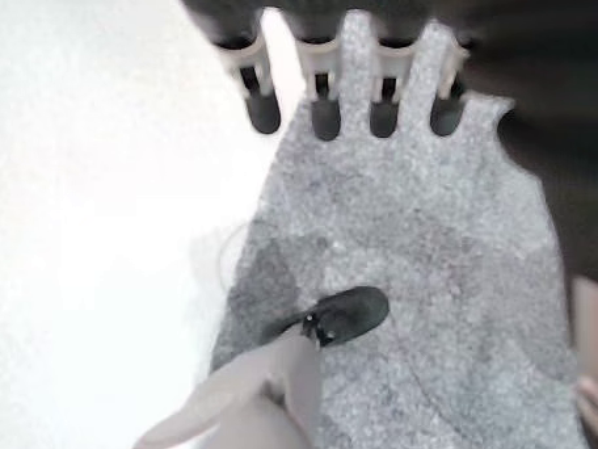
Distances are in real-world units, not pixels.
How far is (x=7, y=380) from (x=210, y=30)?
0.732 meters

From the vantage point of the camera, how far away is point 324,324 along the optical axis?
57.0 centimetres

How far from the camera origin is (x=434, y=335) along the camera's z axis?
59.1 cm

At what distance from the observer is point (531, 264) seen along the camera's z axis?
595 millimetres

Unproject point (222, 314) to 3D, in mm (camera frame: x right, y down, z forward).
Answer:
(-112, 135, 635)

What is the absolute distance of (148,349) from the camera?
25.17 inches

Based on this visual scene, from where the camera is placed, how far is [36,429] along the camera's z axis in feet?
2.095

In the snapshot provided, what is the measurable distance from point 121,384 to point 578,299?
683 millimetres

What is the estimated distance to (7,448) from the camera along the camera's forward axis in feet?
2.096

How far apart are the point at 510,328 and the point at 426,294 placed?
13.7 cm

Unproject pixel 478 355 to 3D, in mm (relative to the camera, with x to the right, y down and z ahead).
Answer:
(267, 195, 580)

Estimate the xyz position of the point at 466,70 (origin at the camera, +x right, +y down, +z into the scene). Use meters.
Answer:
(0.027, -0.025, 0.063)

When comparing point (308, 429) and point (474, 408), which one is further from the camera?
point (474, 408)

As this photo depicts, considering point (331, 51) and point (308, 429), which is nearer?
point (331, 51)

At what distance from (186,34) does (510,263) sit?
638 millimetres

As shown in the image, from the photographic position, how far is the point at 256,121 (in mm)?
167

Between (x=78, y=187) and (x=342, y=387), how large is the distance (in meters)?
0.508

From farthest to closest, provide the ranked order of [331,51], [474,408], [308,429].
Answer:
[474,408], [308,429], [331,51]

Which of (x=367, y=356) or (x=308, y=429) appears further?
(x=367, y=356)

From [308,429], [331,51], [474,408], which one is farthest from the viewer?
[474,408]

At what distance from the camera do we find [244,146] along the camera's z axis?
0.670 metres

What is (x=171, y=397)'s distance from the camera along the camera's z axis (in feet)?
2.054
